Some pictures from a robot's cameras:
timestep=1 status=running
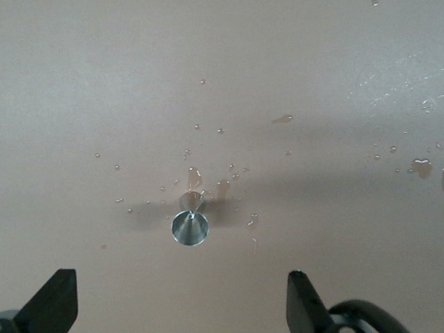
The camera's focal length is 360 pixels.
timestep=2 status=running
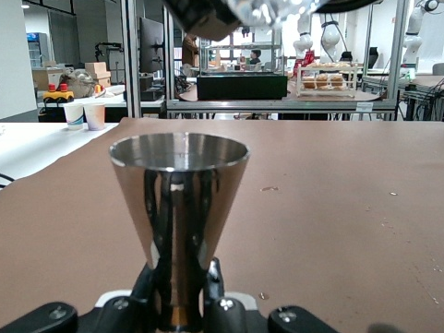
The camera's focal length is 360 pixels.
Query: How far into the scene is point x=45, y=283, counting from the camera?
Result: around 36.3 centimetres
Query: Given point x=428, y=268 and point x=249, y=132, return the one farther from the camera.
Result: point x=249, y=132
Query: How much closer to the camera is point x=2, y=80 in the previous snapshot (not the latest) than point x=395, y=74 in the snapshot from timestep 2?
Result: 129.5 centimetres
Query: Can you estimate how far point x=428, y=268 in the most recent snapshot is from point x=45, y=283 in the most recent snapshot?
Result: around 40.7 centimetres
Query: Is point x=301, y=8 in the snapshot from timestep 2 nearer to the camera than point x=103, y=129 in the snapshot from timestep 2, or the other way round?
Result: point x=301, y=8 in the snapshot from timestep 2
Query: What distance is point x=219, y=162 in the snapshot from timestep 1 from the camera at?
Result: around 56.4 centimetres
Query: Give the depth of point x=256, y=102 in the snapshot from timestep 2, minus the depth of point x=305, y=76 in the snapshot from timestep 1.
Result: 131.9 centimetres
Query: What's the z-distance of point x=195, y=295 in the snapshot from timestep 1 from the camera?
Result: around 59.8 centimetres
